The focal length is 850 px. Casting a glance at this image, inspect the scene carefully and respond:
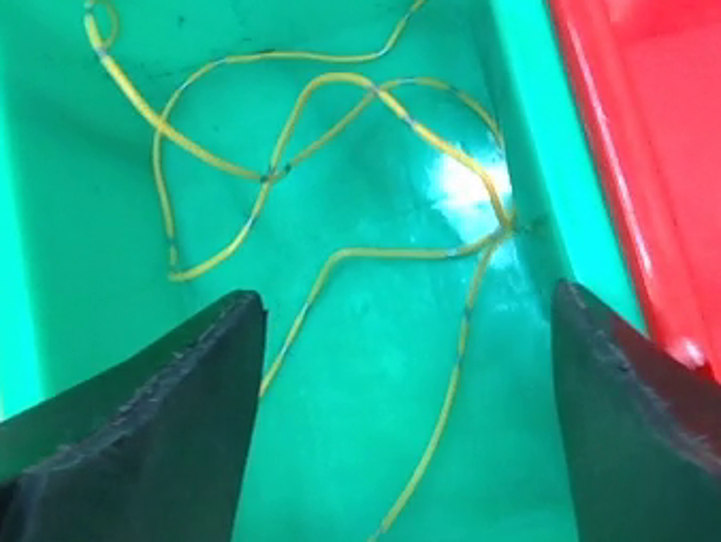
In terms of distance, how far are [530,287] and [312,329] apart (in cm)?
6.1

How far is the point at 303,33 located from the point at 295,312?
0.08m

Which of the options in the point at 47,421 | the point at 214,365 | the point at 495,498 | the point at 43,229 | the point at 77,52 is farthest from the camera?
the point at 495,498

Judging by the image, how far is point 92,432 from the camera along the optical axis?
0.09m

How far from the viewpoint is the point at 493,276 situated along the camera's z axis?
230 millimetres

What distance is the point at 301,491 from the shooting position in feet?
0.77

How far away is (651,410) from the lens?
0.09 m

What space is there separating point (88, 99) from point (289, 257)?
0.224 ft

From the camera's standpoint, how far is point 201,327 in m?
0.12

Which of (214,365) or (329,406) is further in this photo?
(329,406)

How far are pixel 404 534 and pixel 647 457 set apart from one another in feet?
0.51

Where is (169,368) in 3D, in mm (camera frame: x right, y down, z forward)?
(-23, 12, 108)

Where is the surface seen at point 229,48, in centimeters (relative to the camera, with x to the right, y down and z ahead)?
(-3.7, -6.3, 23.9)

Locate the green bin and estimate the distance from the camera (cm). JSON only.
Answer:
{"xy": [28, 216], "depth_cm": 17.5}

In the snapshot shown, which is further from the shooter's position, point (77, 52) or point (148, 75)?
point (148, 75)

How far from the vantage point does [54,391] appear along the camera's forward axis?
0.17 meters

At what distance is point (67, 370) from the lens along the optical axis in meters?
0.17

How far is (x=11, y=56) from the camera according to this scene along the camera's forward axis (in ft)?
0.59
